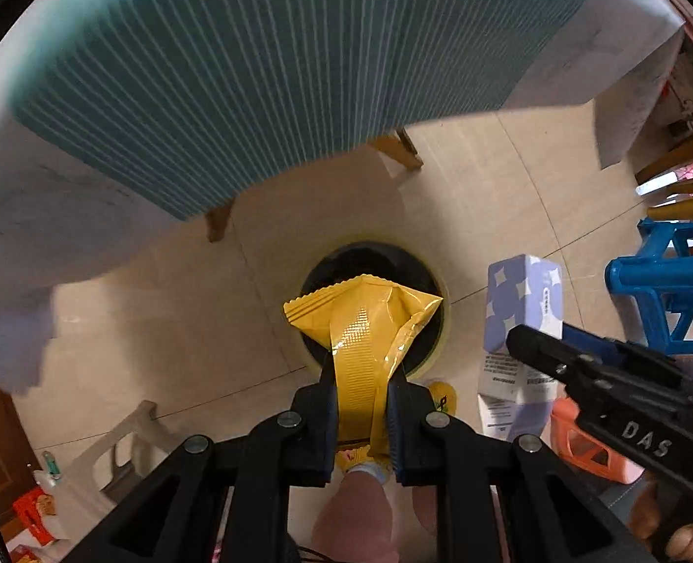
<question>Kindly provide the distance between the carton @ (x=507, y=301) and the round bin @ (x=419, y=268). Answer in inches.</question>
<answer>12.4 inches.</answer>
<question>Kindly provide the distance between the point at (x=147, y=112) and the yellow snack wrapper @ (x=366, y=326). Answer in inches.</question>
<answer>4.3 inches.</answer>
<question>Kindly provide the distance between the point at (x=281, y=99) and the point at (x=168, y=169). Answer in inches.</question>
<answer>2.3 inches.</answer>
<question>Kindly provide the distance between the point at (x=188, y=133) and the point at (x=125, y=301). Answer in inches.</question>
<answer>31.7 inches.</answer>
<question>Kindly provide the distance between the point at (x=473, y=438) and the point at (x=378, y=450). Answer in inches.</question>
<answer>1.5 inches.</answer>
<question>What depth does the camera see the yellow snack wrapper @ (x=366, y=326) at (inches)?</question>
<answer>4.1 inches.</answer>
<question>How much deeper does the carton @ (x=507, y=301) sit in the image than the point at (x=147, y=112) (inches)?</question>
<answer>2.8 inches.</answer>
